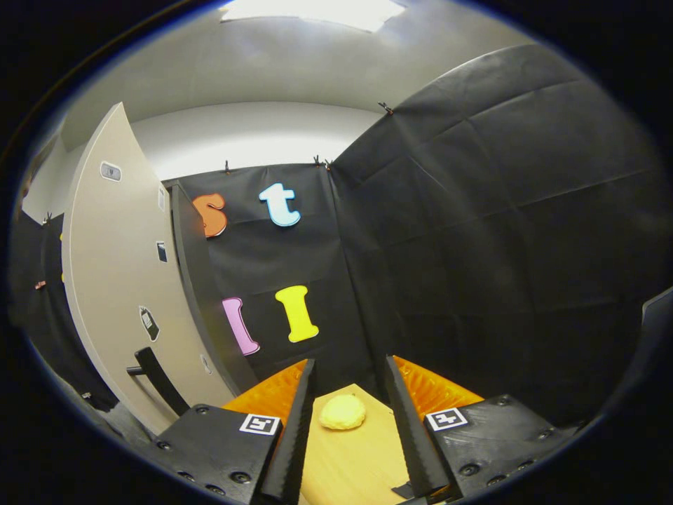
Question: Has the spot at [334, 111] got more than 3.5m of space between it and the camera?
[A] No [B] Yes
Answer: A

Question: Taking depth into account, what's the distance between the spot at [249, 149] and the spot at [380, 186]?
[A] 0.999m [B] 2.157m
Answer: A

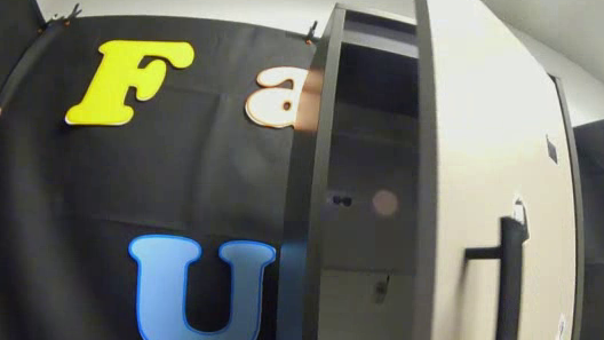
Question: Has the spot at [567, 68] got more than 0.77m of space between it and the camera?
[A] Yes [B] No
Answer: A

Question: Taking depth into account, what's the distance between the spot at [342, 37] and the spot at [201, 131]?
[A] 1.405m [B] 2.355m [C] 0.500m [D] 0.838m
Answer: C

